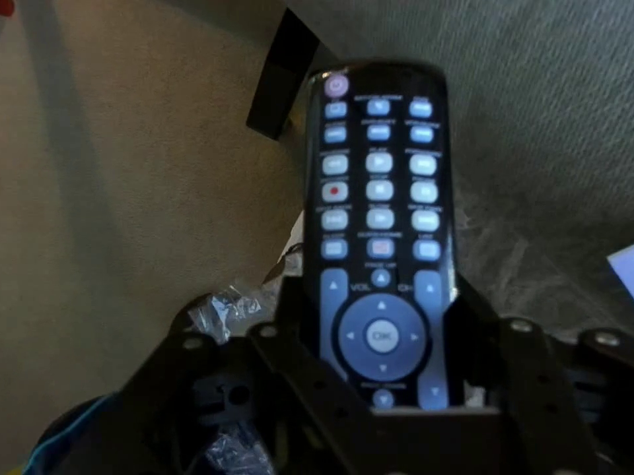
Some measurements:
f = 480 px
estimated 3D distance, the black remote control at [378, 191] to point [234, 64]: 100 cm
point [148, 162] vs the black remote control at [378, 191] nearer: The black remote control at [378, 191]
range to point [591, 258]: 30 cm
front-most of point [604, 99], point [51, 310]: Point [604, 99]
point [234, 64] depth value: 106 cm
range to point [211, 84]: 109 cm
